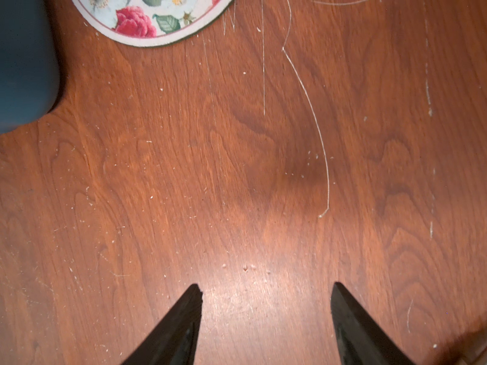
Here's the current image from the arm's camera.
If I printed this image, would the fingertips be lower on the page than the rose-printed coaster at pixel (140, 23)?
yep

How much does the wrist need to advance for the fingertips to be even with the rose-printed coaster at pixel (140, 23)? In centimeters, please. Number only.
12.7

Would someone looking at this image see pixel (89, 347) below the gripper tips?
yep

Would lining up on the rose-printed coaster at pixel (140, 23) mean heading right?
nope

